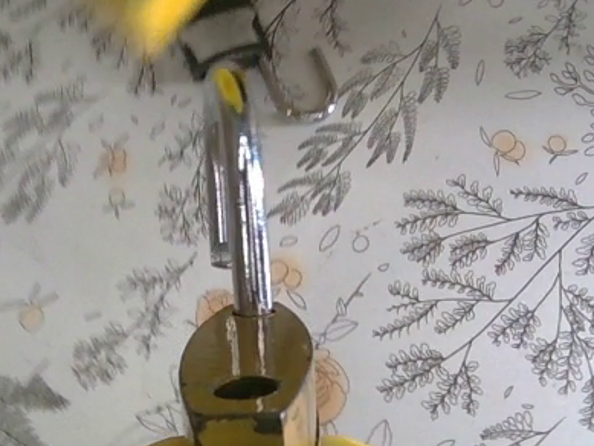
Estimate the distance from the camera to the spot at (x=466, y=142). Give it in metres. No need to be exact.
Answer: It's 0.23 meters away.
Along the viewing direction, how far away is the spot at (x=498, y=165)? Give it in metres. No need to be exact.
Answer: Roughly 0.23 meters from the viewpoint.
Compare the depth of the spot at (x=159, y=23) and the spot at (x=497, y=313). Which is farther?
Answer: Looks like the spot at (x=497, y=313).
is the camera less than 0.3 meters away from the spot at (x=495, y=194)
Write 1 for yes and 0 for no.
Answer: 1
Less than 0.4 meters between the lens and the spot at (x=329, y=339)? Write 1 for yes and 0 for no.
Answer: 1
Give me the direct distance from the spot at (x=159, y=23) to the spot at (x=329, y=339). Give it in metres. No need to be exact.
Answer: Close to 0.14 meters.
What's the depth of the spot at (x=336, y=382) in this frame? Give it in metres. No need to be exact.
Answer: Approximately 0.20 meters.
